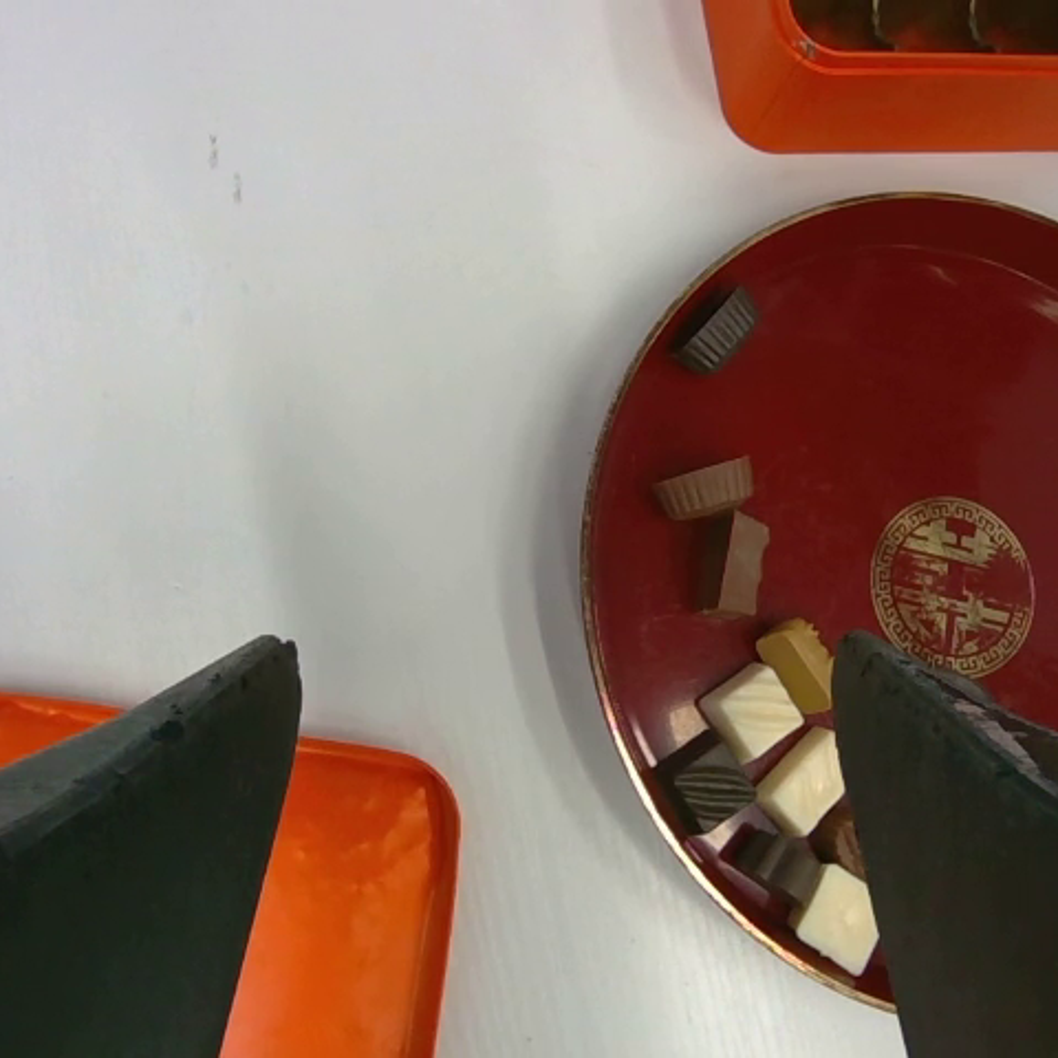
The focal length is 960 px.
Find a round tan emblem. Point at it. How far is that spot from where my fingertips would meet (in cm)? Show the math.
Where the fingertips would meet: pixel (563, 651), depth ≈ 14.9 cm
Round tan emblem: pixel (953, 578), depth ≈ 36.2 cm
Ahead = object depth - fingertip depth = 36.2 - 14.9 = 21.3 cm
Right of the fingertips ≈ 14.6 cm
Down from the fingertips ≈ -0.1 cm
Total distance = √(ahead² + right² + down²) = √(21.3² + 14.6² + (-0.1)²) = 25.8 cm
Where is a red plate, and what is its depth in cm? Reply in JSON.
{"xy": [977, 391], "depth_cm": 38.1}
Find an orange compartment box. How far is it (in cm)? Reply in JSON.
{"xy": [816, 98], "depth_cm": 35.2}
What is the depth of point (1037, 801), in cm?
8.3
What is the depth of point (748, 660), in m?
0.336
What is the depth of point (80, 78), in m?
0.330
